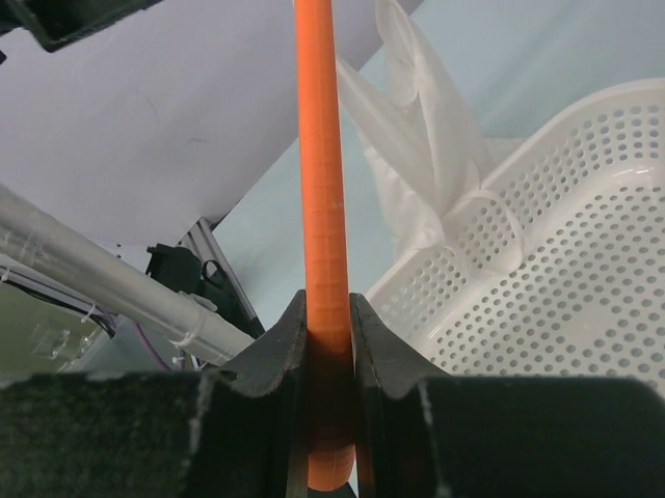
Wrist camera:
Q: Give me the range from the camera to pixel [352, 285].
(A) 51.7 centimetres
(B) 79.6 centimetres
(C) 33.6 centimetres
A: (A)
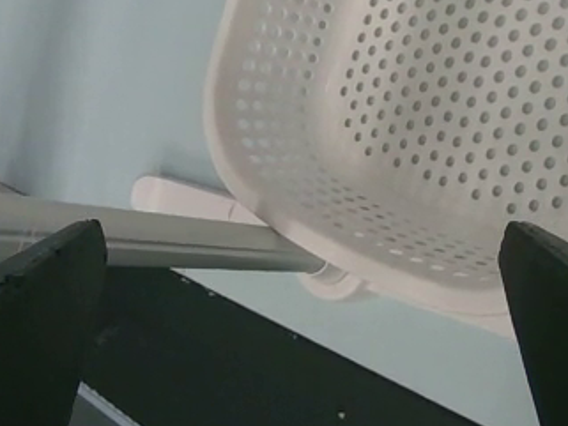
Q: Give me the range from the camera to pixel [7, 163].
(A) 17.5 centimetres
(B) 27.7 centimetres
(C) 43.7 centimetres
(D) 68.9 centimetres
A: (D)
